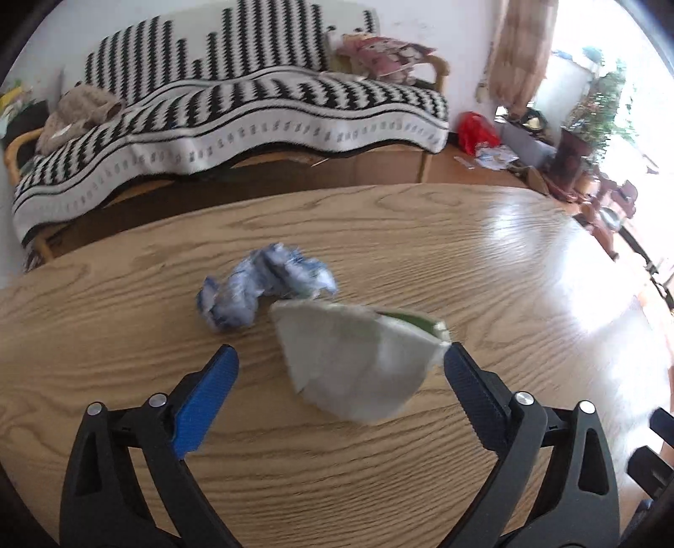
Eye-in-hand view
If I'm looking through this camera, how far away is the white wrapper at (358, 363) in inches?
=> ~3.9 inches
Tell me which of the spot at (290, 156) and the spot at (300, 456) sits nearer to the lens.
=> the spot at (300, 456)
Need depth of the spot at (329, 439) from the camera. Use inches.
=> ~4.7 inches
